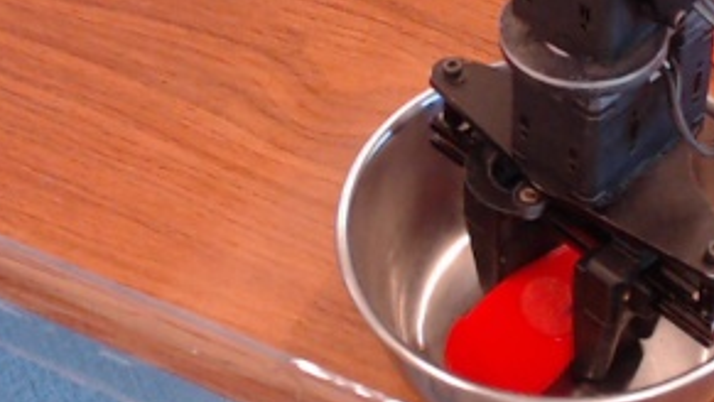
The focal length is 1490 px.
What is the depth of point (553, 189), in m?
0.371
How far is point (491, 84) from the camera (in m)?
0.397
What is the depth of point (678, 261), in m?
0.356
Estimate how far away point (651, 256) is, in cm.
36.0
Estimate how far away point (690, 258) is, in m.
0.356
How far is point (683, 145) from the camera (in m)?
0.383
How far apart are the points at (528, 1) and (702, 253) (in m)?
0.075
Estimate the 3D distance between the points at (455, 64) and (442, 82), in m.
0.007
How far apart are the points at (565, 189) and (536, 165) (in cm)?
1.0
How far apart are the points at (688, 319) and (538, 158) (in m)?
0.055
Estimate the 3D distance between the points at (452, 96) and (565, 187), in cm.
4.6
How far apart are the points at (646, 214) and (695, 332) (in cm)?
3.2
